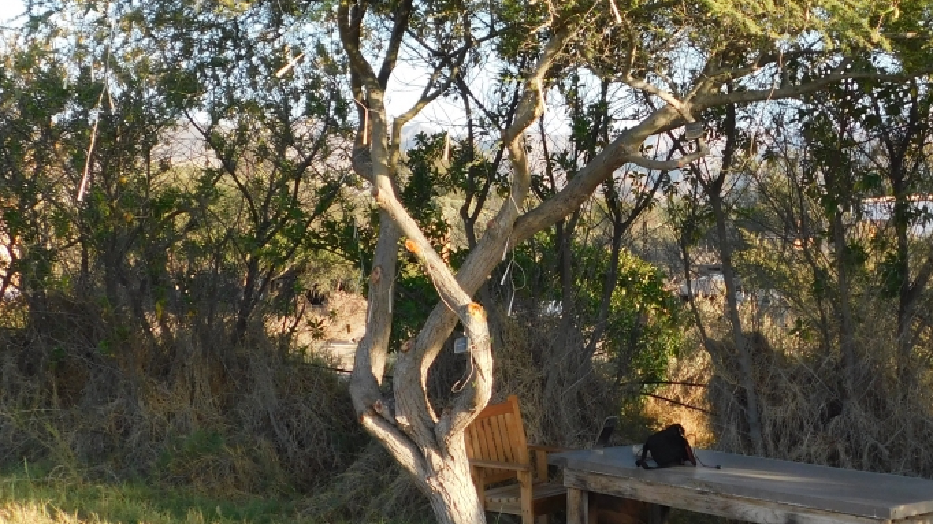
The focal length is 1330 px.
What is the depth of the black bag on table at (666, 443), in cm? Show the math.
Opposite edges: (634, 462), (699, 462)
True span ≈ 36.0 cm
Span in the image = 699 − 634 = 65 px
Distance from the camera = focal length × true span / span in the image = 1330 × 36.0 / 65 = 736.6 cm
